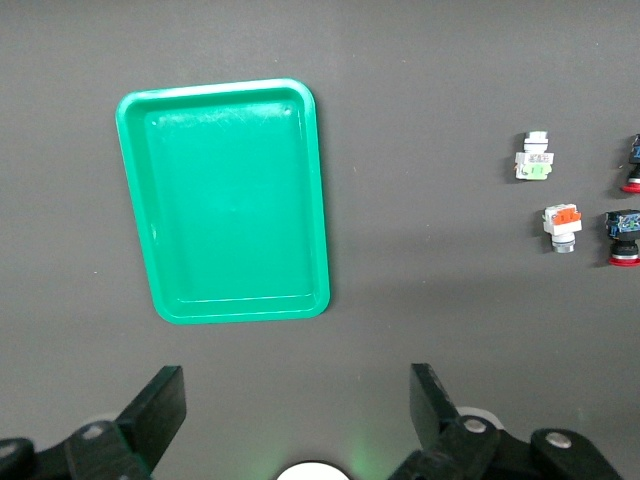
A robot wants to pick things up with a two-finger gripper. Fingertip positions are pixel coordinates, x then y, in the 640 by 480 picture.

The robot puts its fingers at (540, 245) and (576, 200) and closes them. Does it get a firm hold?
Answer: Yes

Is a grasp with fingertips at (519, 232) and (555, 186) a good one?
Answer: No

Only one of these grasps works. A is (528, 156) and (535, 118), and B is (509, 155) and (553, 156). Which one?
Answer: B

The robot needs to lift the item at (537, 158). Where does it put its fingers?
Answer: [[499, 157], [561, 162]]

